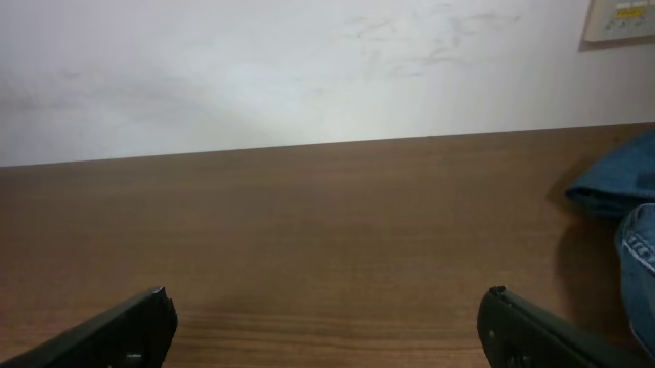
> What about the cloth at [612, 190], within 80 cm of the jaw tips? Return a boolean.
True
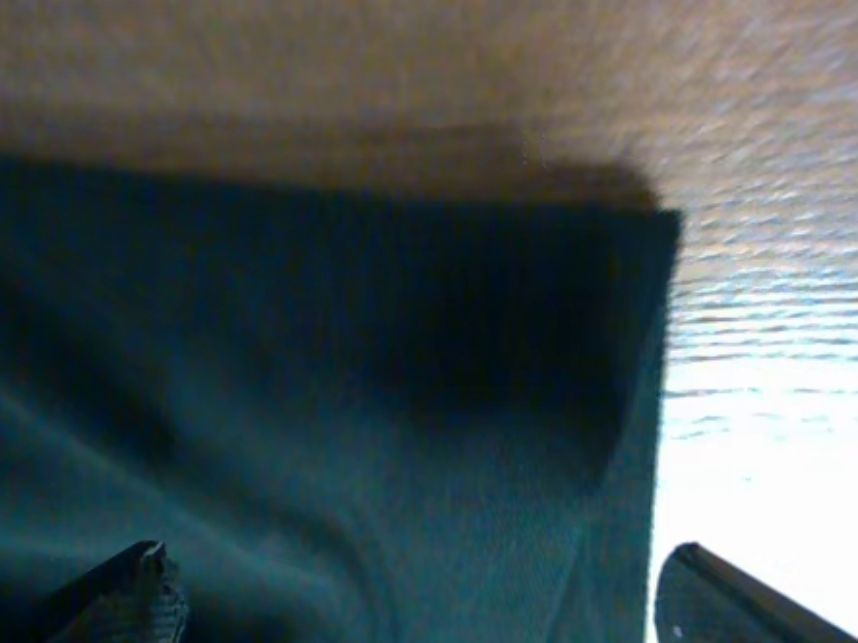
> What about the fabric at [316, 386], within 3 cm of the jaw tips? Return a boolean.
False
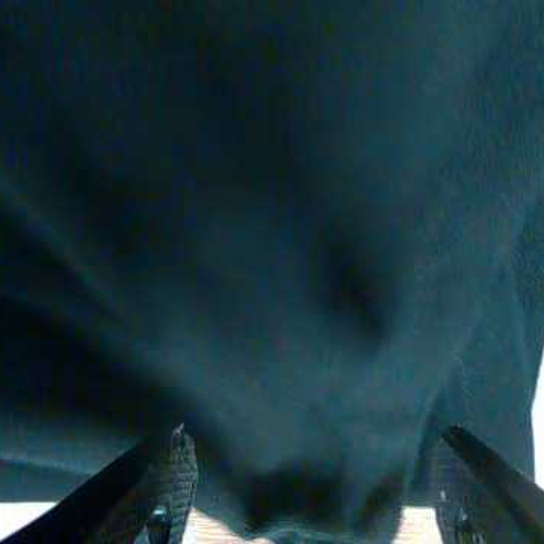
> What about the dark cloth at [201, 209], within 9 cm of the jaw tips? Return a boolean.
True
